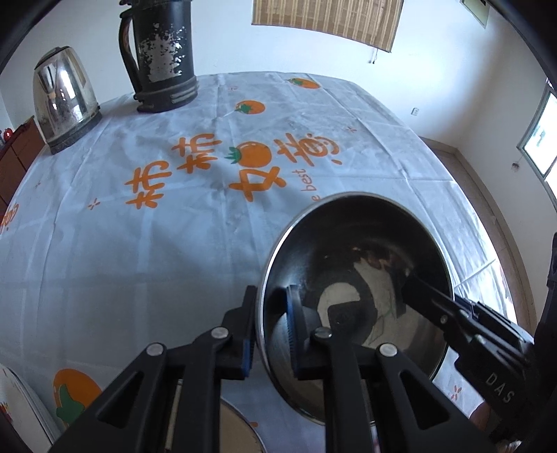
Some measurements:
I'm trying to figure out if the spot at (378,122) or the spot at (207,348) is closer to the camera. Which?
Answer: the spot at (207,348)
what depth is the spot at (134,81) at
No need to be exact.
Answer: 0.26 m
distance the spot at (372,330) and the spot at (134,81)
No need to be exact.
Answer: 0.51 m
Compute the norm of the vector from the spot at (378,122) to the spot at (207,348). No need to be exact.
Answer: 0.47 m
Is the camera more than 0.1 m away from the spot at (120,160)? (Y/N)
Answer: Y
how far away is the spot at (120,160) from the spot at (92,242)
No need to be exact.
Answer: 0.14 m
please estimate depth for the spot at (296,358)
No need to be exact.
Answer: 0.07 m
